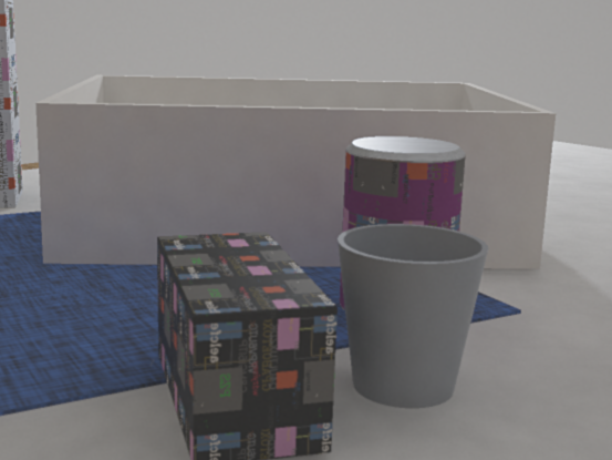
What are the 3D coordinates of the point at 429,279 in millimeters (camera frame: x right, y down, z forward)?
(58, 24, 411)

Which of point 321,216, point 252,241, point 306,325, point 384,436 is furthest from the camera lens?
point 321,216

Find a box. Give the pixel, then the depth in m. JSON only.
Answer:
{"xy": [245, 348], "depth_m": 0.362}

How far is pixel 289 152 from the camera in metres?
0.640

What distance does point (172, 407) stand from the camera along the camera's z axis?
1.411 ft

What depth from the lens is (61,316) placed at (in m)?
0.541

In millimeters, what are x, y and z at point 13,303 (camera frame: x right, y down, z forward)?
(-191, 48, 562)

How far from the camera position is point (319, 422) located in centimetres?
38.0

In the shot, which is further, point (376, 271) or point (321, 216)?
point (321, 216)

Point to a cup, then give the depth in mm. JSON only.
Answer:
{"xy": [408, 309], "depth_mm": 417}

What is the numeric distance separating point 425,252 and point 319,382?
0.427ft

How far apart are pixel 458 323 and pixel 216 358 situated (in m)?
0.133

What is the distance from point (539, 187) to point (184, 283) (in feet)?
1.177

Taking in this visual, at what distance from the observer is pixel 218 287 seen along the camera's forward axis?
38.7 cm

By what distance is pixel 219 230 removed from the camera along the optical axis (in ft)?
2.138

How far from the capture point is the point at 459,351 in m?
0.441

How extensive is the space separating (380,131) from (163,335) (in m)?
0.258

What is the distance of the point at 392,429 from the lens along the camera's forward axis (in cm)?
41.6

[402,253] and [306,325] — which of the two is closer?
[306,325]
